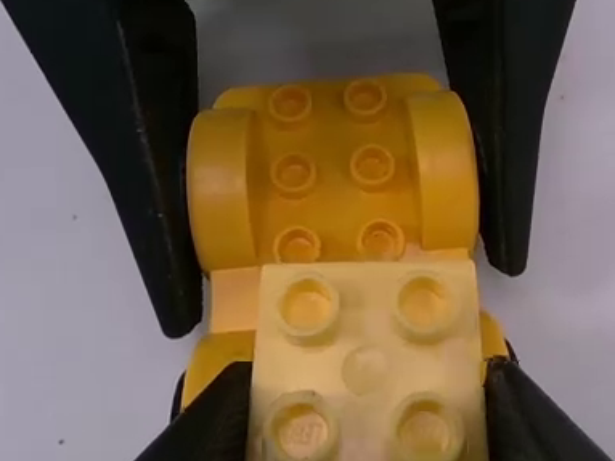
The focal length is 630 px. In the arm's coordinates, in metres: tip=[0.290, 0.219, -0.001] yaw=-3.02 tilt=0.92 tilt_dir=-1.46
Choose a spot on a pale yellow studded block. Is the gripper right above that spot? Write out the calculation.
Pale yellow studded block: pixel (366, 452)
Where the gripper would land: (370, 394)
Error right in the picture: about -0.001 m
Error up in the picture: about -0.008 m
Picture right, in the arm's axes = (cos(yaw), sin(yaw)) = (cos(-3.02), sin(-3.02)) = (-0.993, -0.121)
Picture up, in the arm's axes = (-sin(yaw), cos(yaw)) = (0.121, -0.993)
Move = error right * picture right + error up * picture up = -0.001 * (-0.993, -0.121) + (-0.008) * (0.121, -0.993) = (0.000, 0.008) m
New position = tip + move = (0.290, 0.219) + (0.000, 0.008) = (0.290, 0.227) m
Length of the move = sqrt(0.000^2 + 0.008^2) = 0.008 m
Lined up (within 0.02 m)? 0.008 < 0.02, so yes
